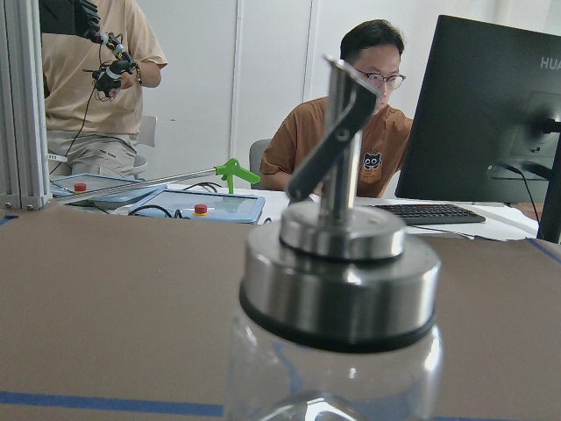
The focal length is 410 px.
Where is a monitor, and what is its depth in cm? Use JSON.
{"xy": [489, 96], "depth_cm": 72.0}
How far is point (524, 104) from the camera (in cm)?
74.3
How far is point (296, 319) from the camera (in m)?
0.090
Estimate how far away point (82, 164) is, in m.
1.554
